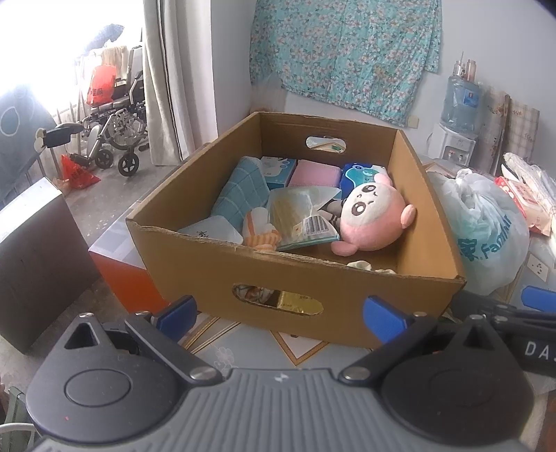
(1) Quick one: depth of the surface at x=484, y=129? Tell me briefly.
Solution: About 134.5 centimeters.
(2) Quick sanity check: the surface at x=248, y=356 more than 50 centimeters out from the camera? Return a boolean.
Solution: false
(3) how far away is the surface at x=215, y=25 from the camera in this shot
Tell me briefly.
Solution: Close to 112.7 centimeters.
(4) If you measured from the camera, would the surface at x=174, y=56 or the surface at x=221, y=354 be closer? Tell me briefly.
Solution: The surface at x=221, y=354.
